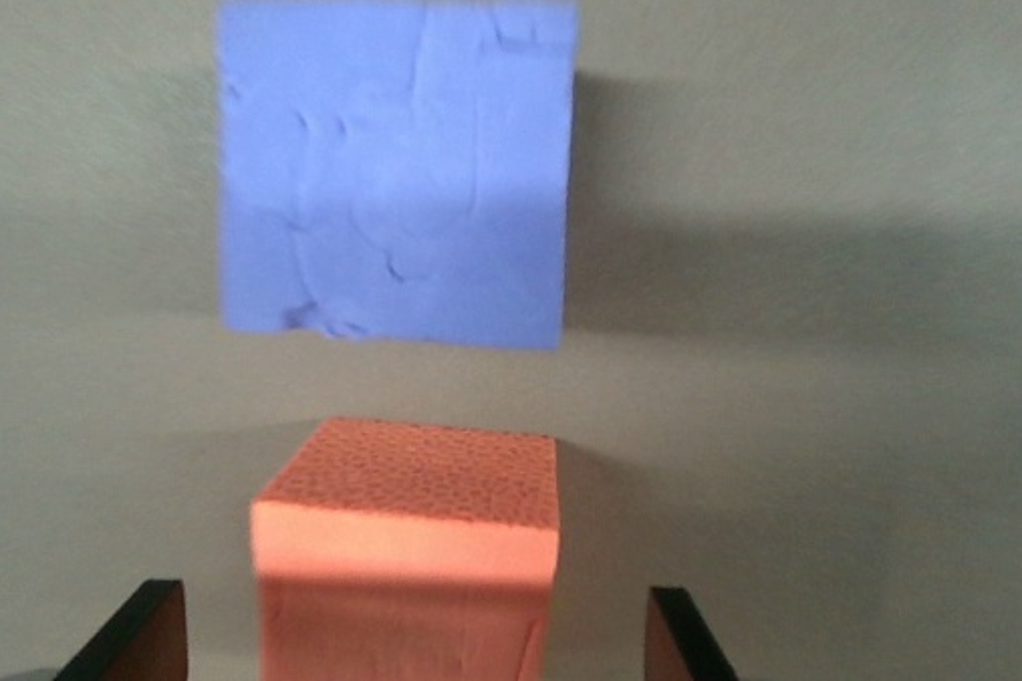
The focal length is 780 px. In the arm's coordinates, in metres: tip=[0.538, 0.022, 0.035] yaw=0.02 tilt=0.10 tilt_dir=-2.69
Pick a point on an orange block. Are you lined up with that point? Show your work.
Orange block: pixel (404, 631)
Going straight down, the gripper lands at: (416, 630)
Offset right in the picture: about 0.000 m
Offset up in the picture: about 0.006 m
Picture right, in the arm's axes = (cos(yaw), sin(yaw)) = (cos(0.02), sin(0.02)) = (1.000, 0.020)
Picture up, in the arm's axes = (-sin(yaw), cos(yaw)) = (-0.020, 1.000)
Move = offset right * picture right + offset up * picture up = 0.000 * (1.000, 0.020) + 0.006 * (-0.020, 1.000) = (0.000, 0.006) m
Target = tip + move = (0.538, 0.022) + (0.000, 0.006) = (0.538, 0.028) m
Distance to move = sqrt(0.000^2 + 0.006^2) = 0.006 m
Lined up (within 0.02 m)? 0.006 < 0.02, so yes
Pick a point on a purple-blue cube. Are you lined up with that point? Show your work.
Purple-blue cube: pixel (396, 168)
Going straight down, the gripper lands at: (416, 630)
Offset right in the picture: about 0.003 m
Offset up in the picture: about 0.094 m
Picture right, in the arm's axes = (cos(yaw), sin(yaw)) = (cos(0.02), sin(0.02)) = (1.000, 0.020)
Picture up, in the arm's axes = (-sin(yaw), cos(yaw)) = (-0.020, 1.000)
Move = offset right * picture right + offset up * picture up = 0.003 * (1.000, 0.020) + 0.094 * (-0.020, 1.000) = (0.001, 0.094) m
Target = tip + move = (0.538, 0.022) + (0.001, 0.094) = (0.539, 0.116) m
Distance to move = sqrt(0.001^2 + 0.094^2) = 0.094 m
Lined up (within 0.02 m)? 0.094 >= 0.02, so no
